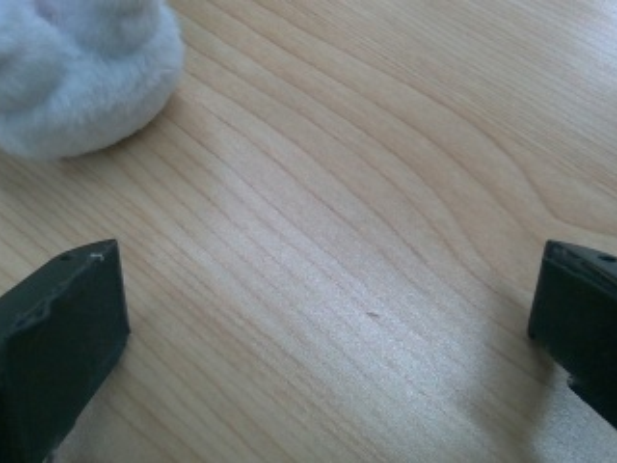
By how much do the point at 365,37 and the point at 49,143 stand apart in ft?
0.338

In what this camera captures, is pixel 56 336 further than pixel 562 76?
No

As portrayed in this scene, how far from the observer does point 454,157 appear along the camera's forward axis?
0.396ft

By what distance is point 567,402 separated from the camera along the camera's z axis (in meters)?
0.093

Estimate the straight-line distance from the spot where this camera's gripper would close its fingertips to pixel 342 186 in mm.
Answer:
20

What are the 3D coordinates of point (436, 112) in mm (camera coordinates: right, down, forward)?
(38, -36, 128)

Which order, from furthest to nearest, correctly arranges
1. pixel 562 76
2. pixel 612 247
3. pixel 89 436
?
pixel 562 76, pixel 612 247, pixel 89 436

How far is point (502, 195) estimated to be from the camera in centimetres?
11.6

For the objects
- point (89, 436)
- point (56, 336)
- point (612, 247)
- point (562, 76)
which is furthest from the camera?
point (562, 76)

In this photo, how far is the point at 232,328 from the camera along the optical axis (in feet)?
0.319

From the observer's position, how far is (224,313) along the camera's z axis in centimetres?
9.9

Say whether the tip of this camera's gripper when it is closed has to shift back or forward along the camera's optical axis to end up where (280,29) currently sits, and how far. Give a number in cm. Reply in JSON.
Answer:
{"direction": "forward", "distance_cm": 3.0}

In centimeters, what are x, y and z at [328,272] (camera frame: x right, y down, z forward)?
(0.5, 1.0, 10.4)

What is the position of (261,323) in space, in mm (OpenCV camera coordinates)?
(-11, 21, 98)

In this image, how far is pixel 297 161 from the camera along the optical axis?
118 millimetres

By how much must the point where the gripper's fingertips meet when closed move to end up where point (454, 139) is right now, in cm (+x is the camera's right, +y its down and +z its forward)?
(3.8, -3.3, 1.1)

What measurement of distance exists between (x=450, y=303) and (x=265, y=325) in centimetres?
4.4

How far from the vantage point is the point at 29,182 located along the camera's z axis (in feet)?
0.371

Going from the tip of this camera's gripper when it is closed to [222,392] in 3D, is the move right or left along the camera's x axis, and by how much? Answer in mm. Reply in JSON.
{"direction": "left", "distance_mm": 23}

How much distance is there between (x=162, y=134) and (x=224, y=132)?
0.018 metres

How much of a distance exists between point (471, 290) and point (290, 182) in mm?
54

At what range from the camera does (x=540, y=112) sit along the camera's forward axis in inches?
5.09

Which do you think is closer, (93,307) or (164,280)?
(93,307)

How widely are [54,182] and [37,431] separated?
0.077m

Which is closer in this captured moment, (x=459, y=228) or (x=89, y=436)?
(x=89, y=436)

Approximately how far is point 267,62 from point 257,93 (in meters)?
0.014

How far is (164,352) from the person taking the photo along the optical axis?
94mm
